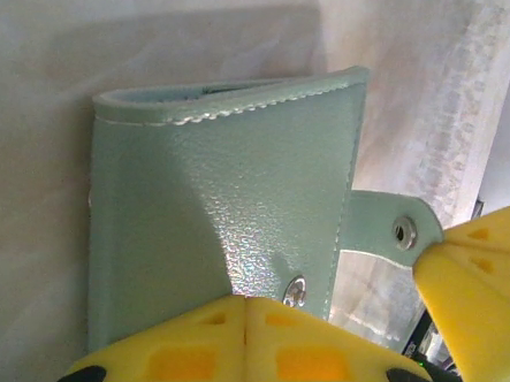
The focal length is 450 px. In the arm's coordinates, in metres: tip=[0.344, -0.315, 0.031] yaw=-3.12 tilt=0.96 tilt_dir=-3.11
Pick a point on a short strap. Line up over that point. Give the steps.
Short strap: at (383, 226)
Where the gripper would land: (188, 289)
Offset right in the picture ≈ 0.059 m
Offset up in the picture ≈ -0.006 m, ignoring height (the point only appears above the landing spot because of the viewpoint)
Picture right, in the arm's axes = (cos(yaw), sin(yaw)) = (cos(-3.12), sin(-3.12)) = (-1.000, -0.022)
Picture up, in the arm's axes = (-sin(yaw), cos(yaw)) = (0.022, -1.000)
Move = offset right × picture right + offset up × picture up = 0.059 × (-1.000, -0.022) + (-0.006) × (0.022, -1.000) = (-0.059, 0.005) m
Target = tip + move = (0.344, -0.315) + (-0.059, 0.005) = (0.285, -0.310) m
Distance to move = √((-0.059)² + 0.005²) = 0.059 m
Lined up to begin with (within 0.02 m)? 0.059 ≥ 0.02, so no
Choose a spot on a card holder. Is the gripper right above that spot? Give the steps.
Card holder: at (227, 186)
Where the gripper would land: (188, 289)
Offset right in the picture ≈ -0.003 m
Offset up in the picture ≈ 0.032 m
Picture right, in the arm's axes = (cos(yaw), sin(yaw)) = (cos(-3.12), sin(-3.12)) = (-1.000, -0.022)
Picture up, in the arm's axes = (-sin(yaw), cos(yaw)) = (0.022, -1.000)
Move = offset right × picture right + offset up × picture up = -0.003 × (-1.000, -0.022) + 0.032 × (0.022, -1.000) = (0.004, -0.032) m
Target = tip + move = (0.344, -0.315) + (0.004, -0.032) = (0.348, -0.347) m
Distance to move = √(0.004² + (-0.032)²) = 0.032 m
Lined up (within 0.02 m)? 0.032 ≥ 0.02, so no
